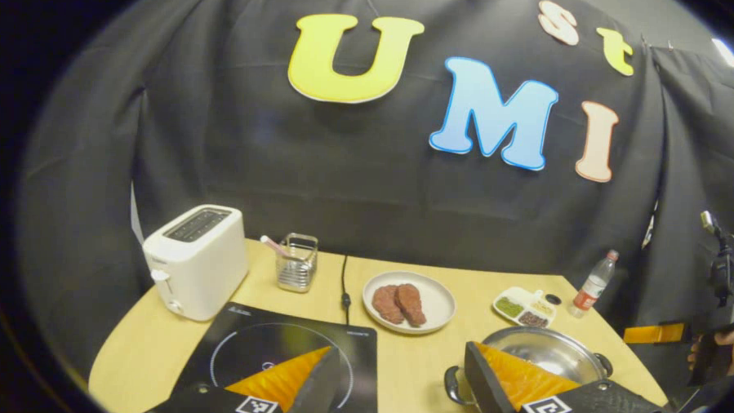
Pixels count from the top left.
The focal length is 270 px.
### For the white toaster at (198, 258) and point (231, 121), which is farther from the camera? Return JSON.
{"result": "point (231, 121)"}

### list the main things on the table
toaster, wire basket, cooktop, plate of meat, sectioned dish, metal pot, bottle

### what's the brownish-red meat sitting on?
a round white plate

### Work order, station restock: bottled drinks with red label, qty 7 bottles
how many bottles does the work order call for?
The work order calls for 7 bottles.

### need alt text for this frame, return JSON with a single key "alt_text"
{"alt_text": "Wide-angle view of a kitchen-style tabletop setup in front of a black curtain with colorful letters on it"}

